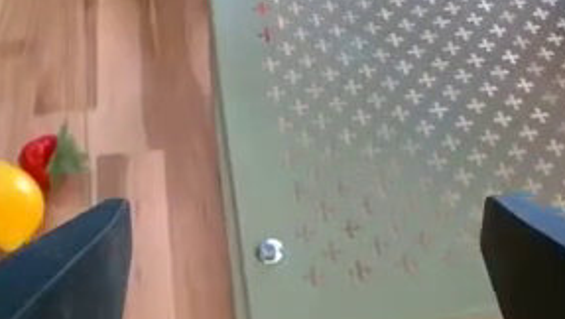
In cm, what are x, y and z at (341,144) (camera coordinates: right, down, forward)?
(2.2, -0.6, 24.7)

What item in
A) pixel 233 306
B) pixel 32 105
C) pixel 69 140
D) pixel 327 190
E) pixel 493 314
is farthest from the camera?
pixel 32 105

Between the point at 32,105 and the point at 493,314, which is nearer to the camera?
the point at 493,314

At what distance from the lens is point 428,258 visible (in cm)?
22.2

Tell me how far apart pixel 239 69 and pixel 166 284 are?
0.162m

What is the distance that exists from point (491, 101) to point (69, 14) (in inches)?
13.74

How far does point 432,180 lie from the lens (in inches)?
9.45

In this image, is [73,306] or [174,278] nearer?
[73,306]

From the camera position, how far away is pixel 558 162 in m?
0.247

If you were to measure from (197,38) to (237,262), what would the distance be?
11.18 inches

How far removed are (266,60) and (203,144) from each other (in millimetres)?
168

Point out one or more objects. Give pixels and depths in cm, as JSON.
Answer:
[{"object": "yellow fruit", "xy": [6, 207], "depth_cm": 35.9}, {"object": "perforated metal platform", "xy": [443, 91], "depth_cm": 26.3}]

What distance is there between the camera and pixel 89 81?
1.482 ft

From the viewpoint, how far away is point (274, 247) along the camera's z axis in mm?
222

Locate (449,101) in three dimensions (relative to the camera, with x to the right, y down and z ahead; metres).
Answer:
(0.068, -0.024, 0.261)

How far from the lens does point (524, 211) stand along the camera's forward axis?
0.325 ft

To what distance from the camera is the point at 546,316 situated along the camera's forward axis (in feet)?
0.298

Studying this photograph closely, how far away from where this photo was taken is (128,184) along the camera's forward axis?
0.407 m
